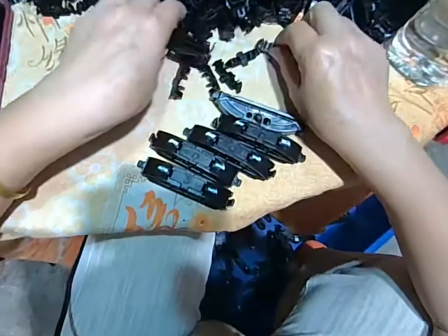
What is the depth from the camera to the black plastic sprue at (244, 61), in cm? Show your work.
Opposite edges: (264, 38), (226, 85)
Physical span parallel to the image plane: about 5.4 cm
Apparent span = sqrt((264 - 226)^2 + (85 - 38)^2) = 60 px
Focal length: about 360 px
Depth = focal length * physical span / apparent span = 360 * 5.4 / 60 = 32.4 cm
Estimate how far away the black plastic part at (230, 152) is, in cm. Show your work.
Opposite edges: (192, 127), (274, 175)
Physical span parallel to the image plane: about 7.8 cm
Apparent span = sqrt((274 - 192)^2 + (175 - 127)^2) = 95 px
Depth = focal length * physical span / apparent span = 360 * 7.8 / 95 = 29.6 cm
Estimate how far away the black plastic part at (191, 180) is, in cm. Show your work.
Opposite edges: (139, 163), (233, 204)
Physical span parallel to the image plane: about 8.2 cm
Apparent span = sqrt((233 - 139)^2 + (204 - 163)^2) = 103 px
Depth = focal length * physical span / apparent span = 360 * 8.2 / 103 = 28.7 cm
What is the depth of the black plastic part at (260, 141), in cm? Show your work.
Opposite edges: (215, 123), (304, 157)
Physical span parallel to the image plane: about 8.0 cm
Apparent span = sqrt((304 - 215)^2 + (157 - 123)^2) = 95 px
Depth = focal length * physical span / apparent span = 360 * 8.0 / 95 = 30.3 cm
